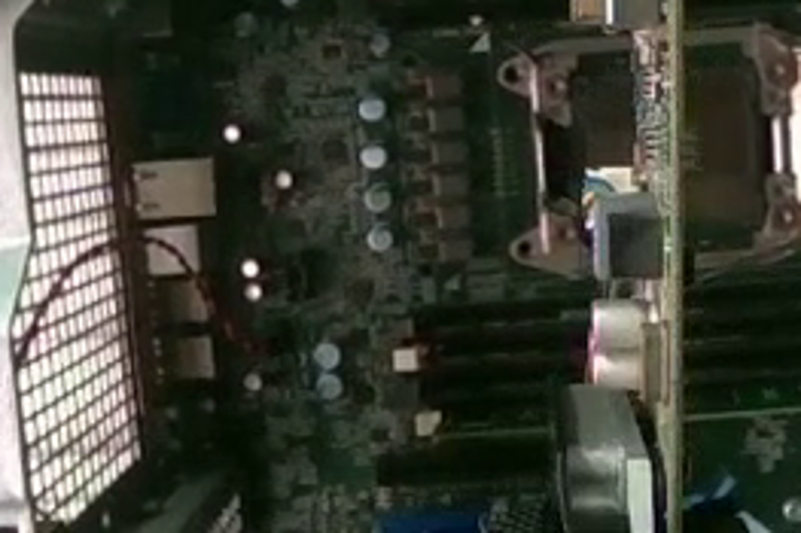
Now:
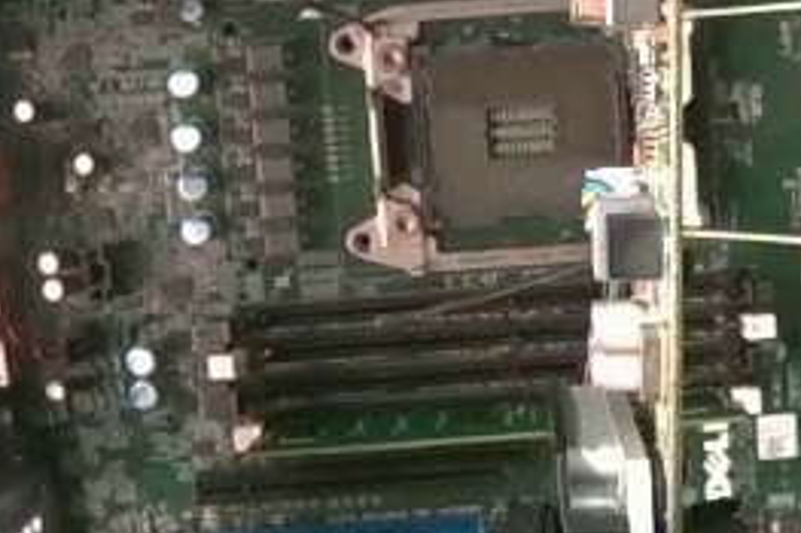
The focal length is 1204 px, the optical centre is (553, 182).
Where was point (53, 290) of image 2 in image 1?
[253, 292]
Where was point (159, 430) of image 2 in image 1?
[340, 419]
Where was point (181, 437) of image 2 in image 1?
[358, 425]
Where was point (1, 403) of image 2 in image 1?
[205, 393]
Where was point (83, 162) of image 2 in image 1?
[284, 178]
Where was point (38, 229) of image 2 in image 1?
[236, 239]
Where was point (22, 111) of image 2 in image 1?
[231, 133]
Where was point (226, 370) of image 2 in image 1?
[410, 362]
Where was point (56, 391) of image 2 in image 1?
[254, 382]
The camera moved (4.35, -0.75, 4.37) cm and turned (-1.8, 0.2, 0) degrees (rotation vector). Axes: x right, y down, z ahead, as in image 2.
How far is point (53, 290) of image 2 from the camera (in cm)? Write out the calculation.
Match in image 1: (253, 292)
Lens distortion: small
With the camera's turn undone = (253, 292) rotated by (1.8, -0.2, 0) degrees = (249, 254)
Parallax in x = 249 − 53 = 196 px
Pixels from centre = 249 − 553 = -304 px
Depth = (focal length × move right − pixels from centre × move ahead) ÷ parallax = (1204 × 4.35 − (-304) × 4.37) ÷ 196 = (5237.4 − (-1328.48)) ÷ 196 = 6565.88 ÷ 196 = 33.5 cm
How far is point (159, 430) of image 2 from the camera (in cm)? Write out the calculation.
Match in image 1: (340, 419)
Lens distortion: small
With the camera's turn undone = (340, 419) rotated by (1.8, -0.2, 0) degrees = (337, 380)
Parallax in x = 337 − 159 = 178 px
Pixels from centre = 337 − 553 = -216 px
Depth = (focal length × move right − pixels from centre × move ahead) ÷ parallax = (1204 × 4.35 − (-216) × 4.37) ÷ 178 = (5237.4 − (-943.92)) ÷ 178 = 6181.32 ÷ 178 = 34.7 cm
